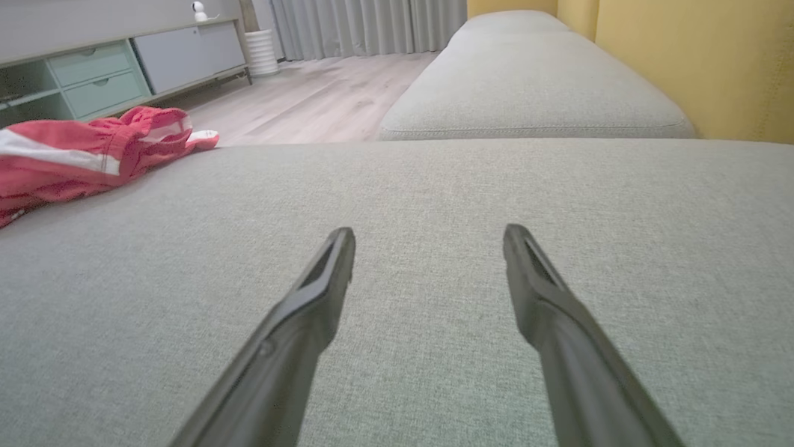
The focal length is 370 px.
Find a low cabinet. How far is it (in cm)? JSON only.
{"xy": [94, 73], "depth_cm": 181.9}
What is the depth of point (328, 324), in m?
0.08
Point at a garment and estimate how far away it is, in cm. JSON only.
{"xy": [57, 156], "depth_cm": 37.4}
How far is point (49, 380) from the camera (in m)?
0.21
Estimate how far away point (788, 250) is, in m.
0.24
